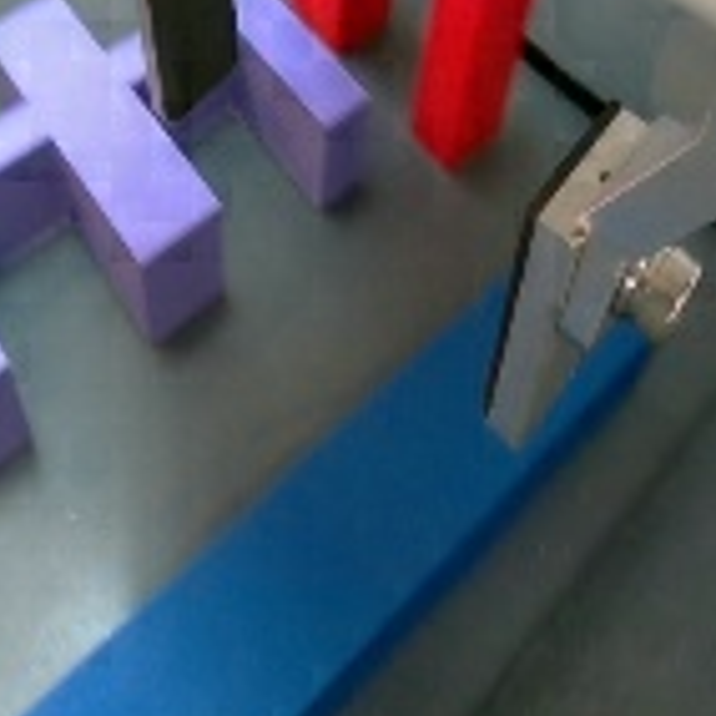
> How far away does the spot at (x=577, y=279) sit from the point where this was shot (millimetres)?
116 mm or so.
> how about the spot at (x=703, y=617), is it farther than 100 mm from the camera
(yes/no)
yes
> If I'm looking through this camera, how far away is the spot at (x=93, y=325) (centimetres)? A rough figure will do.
I'd estimate 25 cm.
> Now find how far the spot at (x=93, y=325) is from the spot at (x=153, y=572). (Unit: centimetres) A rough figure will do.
About 7 cm.
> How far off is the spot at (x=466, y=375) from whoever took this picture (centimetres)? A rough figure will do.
22 cm from the camera.
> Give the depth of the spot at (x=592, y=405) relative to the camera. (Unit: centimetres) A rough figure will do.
About 23 cm from the camera.
